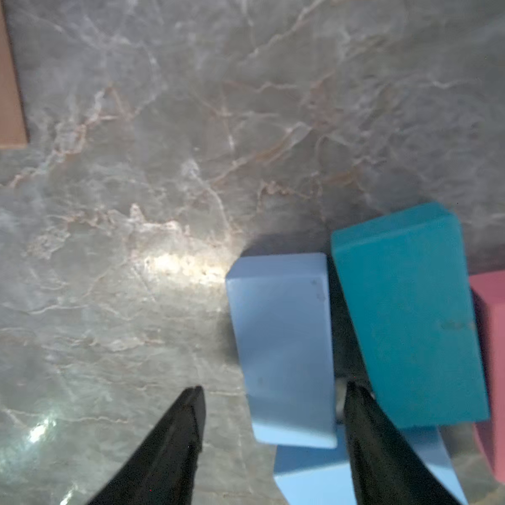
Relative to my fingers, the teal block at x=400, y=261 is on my right.
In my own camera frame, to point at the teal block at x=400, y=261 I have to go up.
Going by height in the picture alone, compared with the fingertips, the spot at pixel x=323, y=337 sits higher.
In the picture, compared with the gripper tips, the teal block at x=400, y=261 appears higher.
